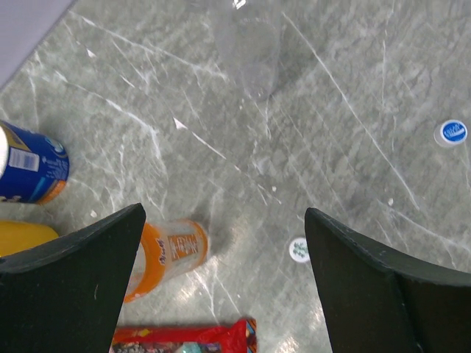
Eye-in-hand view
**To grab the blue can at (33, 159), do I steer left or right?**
left

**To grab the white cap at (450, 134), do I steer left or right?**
right

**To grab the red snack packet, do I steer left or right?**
right

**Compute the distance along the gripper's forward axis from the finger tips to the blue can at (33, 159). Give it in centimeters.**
16.5 centimetres

